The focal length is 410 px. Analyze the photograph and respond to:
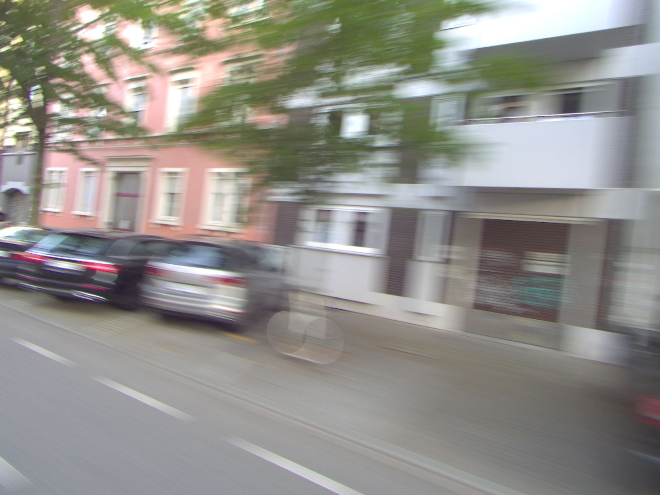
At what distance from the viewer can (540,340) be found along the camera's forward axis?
8.95m

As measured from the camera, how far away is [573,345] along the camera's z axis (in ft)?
28.3

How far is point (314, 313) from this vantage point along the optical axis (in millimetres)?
6485

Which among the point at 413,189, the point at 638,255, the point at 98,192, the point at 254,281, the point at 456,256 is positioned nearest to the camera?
the point at 254,281

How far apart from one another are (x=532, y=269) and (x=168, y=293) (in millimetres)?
7592

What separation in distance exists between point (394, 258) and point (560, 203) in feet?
12.7

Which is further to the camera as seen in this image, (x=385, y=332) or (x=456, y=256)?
(x=456, y=256)

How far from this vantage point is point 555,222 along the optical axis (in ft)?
29.6

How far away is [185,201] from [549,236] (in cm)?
1172

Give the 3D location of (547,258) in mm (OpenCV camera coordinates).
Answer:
(4756, 225, 9057)

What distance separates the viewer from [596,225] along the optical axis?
338 inches

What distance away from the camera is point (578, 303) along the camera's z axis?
28.4 ft

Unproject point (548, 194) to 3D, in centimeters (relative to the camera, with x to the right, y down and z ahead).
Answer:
(476, -110, 906)

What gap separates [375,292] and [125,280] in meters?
6.05

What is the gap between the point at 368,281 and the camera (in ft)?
35.7

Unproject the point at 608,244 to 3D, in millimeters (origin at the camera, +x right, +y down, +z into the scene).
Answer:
(5658, -47, 8444)

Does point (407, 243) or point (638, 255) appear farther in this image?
point (407, 243)

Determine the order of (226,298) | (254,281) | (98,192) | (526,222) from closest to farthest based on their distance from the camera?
(226,298), (254,281), (526,222), (98,192)

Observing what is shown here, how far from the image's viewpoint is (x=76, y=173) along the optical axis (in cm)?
1860

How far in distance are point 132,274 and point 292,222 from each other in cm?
574

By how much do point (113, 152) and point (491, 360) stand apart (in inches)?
659

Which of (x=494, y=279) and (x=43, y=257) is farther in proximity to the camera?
(x=494, y=279)

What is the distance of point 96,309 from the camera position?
25.0 feet
